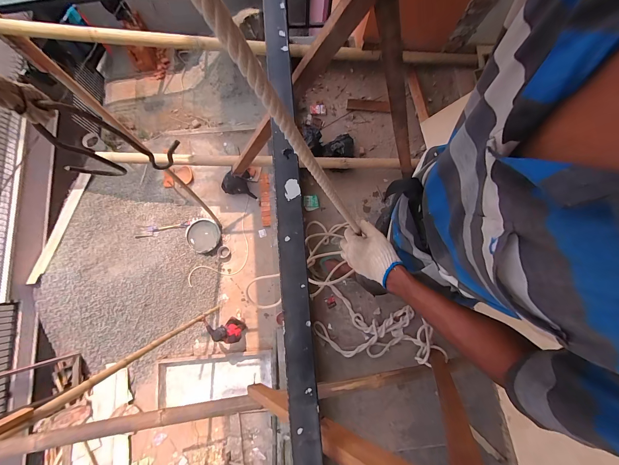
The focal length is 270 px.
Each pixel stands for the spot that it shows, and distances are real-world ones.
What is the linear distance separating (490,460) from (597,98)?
174.6cm

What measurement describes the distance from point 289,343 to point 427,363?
3.084 feet

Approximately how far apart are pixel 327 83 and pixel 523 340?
5.487 ft

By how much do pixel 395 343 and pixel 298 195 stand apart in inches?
43.70

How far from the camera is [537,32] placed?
0.661 feet

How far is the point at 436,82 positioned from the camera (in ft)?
5.443

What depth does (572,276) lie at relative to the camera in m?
0.193

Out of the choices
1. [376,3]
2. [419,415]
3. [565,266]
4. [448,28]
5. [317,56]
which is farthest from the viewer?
[448,28]

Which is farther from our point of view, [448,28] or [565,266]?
[448,28]

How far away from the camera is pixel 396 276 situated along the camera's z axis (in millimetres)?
496

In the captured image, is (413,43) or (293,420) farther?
(413,43)

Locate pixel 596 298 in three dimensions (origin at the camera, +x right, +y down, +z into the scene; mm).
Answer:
(198, 46, 184)

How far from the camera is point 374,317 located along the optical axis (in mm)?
1389

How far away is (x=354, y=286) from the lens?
57.54 inches

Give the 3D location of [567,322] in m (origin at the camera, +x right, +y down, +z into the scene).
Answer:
(0.202, 0.070, 0.209)

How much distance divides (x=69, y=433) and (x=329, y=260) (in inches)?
49.29

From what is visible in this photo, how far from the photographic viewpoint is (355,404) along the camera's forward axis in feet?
4.262

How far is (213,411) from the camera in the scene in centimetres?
108.5

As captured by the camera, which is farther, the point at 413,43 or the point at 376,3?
the point at 413,43

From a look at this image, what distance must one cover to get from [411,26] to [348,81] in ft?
1.363

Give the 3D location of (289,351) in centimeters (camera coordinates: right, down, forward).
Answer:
(-4.0, 24.2, 54.3)

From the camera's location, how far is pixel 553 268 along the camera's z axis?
0.202 metres

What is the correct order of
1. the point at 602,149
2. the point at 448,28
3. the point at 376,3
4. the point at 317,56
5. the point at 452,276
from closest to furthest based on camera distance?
the point at 602,149 < the point at 452,276 < the point at 376,3 < the point at 317,56 < the point at 448,28
